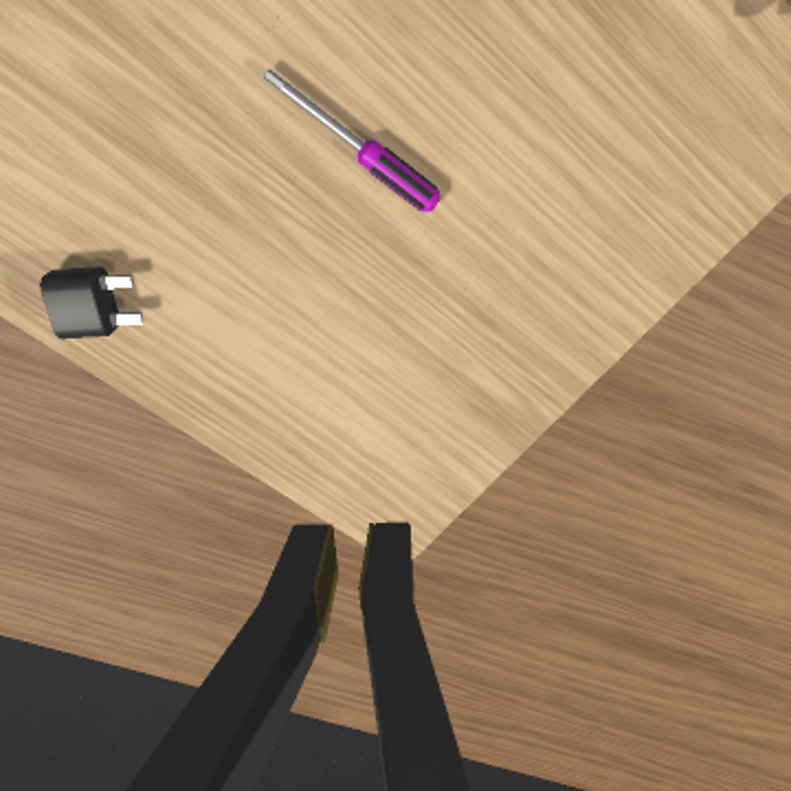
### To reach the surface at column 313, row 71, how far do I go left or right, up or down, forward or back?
4.6 centimeters to the left, 9.8 centimeters up and 26.6 centimeters forward.

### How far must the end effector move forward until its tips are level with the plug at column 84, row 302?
23.9 centimeters in the pointing direction.

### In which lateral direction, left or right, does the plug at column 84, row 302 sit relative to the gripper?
Left, judging by the image.

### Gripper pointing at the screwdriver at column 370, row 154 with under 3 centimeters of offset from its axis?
no

